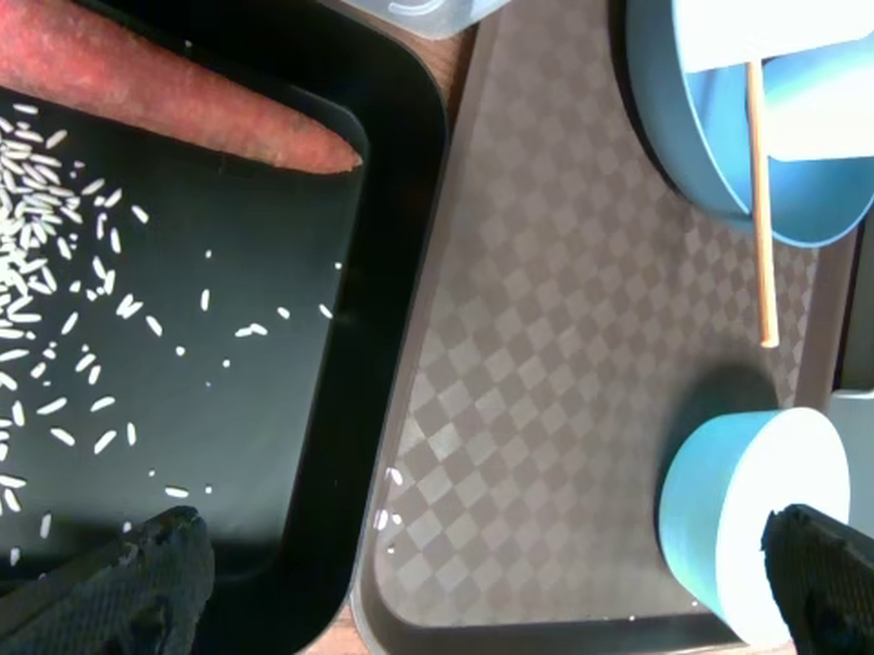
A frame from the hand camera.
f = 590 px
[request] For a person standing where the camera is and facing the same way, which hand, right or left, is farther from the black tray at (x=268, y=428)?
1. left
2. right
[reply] 2.
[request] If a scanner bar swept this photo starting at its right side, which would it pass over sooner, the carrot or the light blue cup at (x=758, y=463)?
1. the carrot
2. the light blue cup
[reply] 2.
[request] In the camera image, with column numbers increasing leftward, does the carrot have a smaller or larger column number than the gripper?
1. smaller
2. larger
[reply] 2.
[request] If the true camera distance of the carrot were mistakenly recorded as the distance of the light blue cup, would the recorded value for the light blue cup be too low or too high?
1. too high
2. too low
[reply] 2.
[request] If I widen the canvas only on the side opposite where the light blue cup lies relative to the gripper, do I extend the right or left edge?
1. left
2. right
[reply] 1.
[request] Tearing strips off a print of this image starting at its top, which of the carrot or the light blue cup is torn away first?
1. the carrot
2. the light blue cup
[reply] 1.
